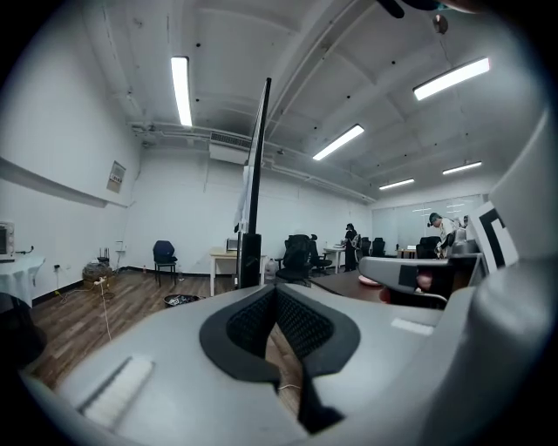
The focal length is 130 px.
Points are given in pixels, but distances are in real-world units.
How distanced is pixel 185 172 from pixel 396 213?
6922 mm

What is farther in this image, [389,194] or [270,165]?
[389,194]

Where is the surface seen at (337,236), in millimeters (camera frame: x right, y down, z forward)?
(2082, 544, 4283)

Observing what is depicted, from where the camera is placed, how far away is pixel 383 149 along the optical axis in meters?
2.861

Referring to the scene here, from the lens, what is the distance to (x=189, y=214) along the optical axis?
103.22 inches

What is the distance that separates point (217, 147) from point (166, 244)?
223.1 cm

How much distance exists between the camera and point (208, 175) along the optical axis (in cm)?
283.9

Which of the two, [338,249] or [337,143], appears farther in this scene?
[338,249]

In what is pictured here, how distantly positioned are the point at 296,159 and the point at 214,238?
9.985ft

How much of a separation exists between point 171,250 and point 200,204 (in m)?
1.185

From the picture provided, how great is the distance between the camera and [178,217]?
2506 mm

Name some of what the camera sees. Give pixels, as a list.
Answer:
- whiteboard (257, 175)

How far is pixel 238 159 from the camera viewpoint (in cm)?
283.8

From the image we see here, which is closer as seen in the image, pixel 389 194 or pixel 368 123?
pixel 368 123

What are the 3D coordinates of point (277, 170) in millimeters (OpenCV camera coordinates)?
(6, -1253, 3130)

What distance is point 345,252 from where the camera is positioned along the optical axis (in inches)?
134.84

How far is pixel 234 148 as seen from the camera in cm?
246.4

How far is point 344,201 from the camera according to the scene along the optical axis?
14.936ft
